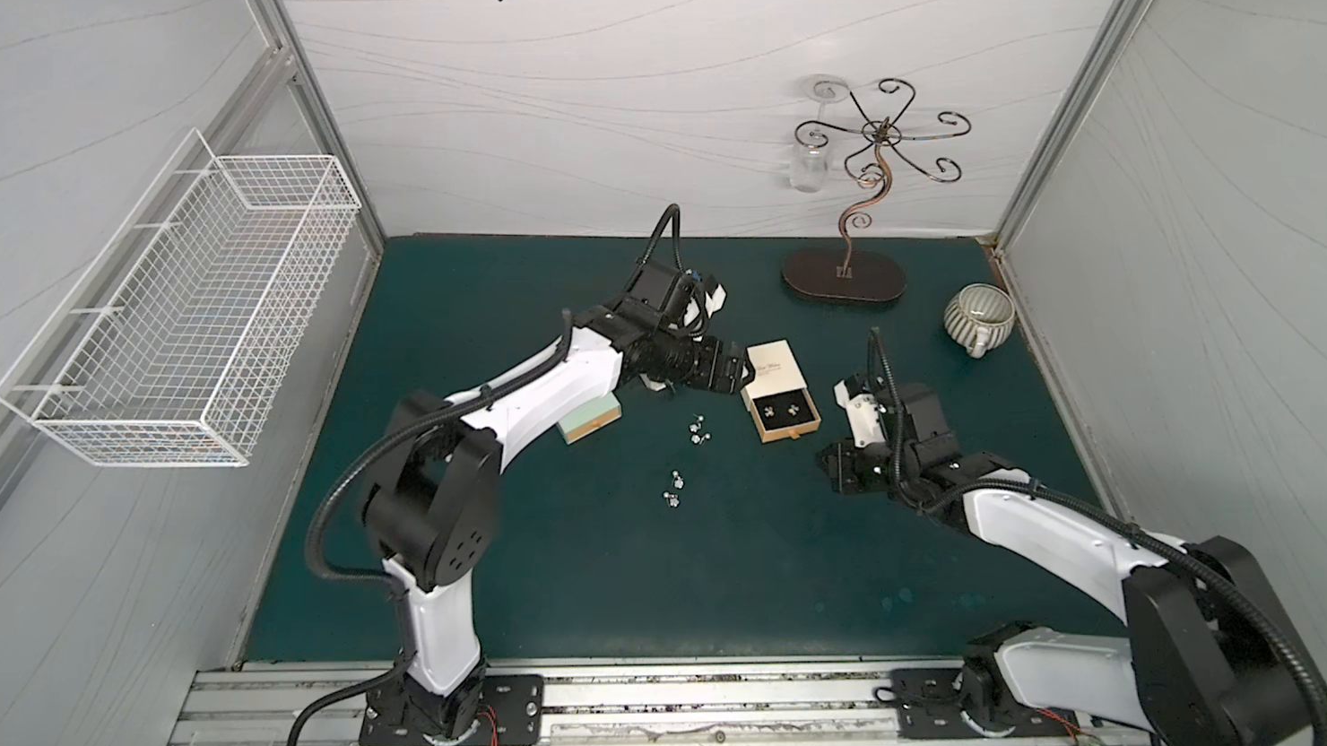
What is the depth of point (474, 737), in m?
0.724
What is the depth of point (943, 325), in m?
1.098
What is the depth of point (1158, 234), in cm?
89.1
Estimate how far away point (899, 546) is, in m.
0.864
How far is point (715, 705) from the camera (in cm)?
76.6
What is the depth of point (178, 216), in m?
0.716
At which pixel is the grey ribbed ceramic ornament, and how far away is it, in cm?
(981, 315), 111.3 cm
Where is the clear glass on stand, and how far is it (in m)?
(808, 166), 1.063 m
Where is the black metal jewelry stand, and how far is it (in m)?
(844, 273), 1.172 m
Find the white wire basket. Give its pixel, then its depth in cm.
(178, 342), 69.5 cm
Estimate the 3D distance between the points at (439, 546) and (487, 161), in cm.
81.3
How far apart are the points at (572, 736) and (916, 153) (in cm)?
85.2
